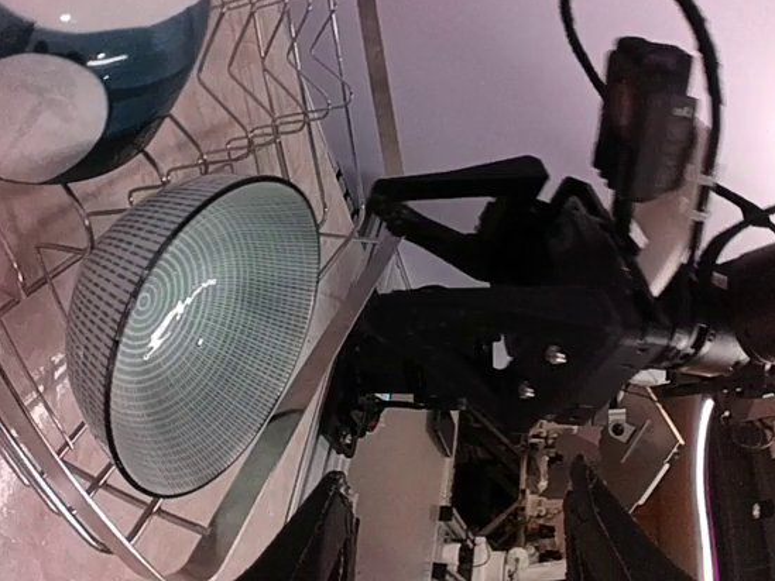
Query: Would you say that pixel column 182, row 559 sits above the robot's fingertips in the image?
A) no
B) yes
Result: A
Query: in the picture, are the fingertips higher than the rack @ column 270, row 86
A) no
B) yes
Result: A
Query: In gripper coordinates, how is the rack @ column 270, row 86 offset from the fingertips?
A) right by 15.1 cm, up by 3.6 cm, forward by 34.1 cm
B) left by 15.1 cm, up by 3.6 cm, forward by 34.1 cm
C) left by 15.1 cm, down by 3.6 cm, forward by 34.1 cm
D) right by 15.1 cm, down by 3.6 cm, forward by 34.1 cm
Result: B
